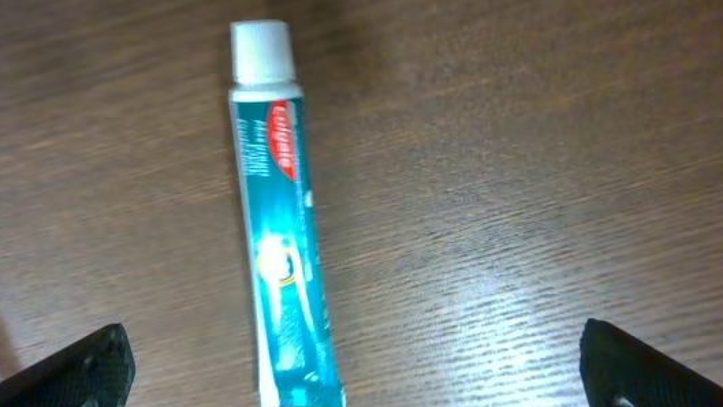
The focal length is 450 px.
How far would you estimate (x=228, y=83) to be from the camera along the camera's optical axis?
0.151 metres

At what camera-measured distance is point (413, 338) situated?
0.184 meters

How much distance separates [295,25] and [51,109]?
0.091 m

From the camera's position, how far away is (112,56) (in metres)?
0.146

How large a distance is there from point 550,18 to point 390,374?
0.150 m

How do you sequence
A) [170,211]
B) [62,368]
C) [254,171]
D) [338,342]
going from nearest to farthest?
[62,368], [254,171], [170,211], [338,342]

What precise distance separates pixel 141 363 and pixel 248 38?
0.136 m

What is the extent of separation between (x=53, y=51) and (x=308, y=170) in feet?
0.312

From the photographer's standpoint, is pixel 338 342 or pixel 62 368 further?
pixel 338 342

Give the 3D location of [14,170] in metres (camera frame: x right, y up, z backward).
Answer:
(-0.125, 0.012, -0.153)

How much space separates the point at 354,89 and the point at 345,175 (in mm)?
31

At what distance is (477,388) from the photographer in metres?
0.192

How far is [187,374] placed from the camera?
0.592 ft

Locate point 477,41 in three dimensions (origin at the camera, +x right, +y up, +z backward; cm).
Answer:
(4.0, 5.7, -15.4)

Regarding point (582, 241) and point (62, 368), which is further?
point (582, 241)

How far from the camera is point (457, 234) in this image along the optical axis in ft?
0.566

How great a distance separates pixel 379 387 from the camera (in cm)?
18.9

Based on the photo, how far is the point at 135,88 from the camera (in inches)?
5.86

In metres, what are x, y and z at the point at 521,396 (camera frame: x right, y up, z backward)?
(0.068, -0.083, -0.195)

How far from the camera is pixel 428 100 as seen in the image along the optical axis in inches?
6.21

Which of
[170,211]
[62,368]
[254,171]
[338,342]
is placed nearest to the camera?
[62,368]

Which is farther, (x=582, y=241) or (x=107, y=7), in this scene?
(x=582, y=241)

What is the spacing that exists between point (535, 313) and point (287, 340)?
100mm
